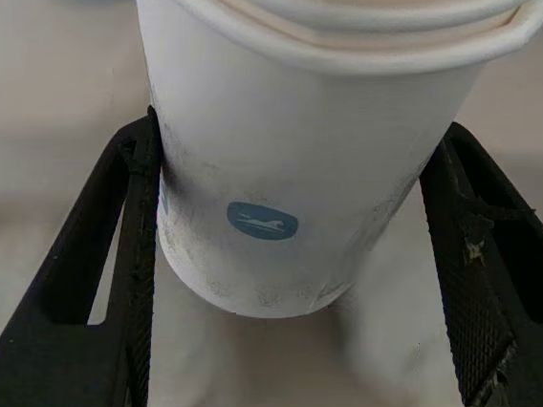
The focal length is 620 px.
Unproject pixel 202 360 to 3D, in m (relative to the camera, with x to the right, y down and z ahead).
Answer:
(-0.091, 0.202, 0.812)

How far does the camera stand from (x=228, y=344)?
709 millimetres

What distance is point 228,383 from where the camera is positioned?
75.0 cm

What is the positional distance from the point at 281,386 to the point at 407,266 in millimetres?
276

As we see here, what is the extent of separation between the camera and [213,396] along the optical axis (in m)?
0.808

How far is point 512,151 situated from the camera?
1.285 feet

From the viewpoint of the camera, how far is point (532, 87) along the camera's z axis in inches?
16.83

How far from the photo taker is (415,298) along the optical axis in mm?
689

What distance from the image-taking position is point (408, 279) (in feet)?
2.193

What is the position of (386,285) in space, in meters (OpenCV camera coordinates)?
(0.122, 0.086, 0.681)

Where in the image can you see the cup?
[333, 101]

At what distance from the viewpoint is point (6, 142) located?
0.467 m

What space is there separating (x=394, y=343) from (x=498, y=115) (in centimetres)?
40.2

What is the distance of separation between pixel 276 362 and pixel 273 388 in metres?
0.036
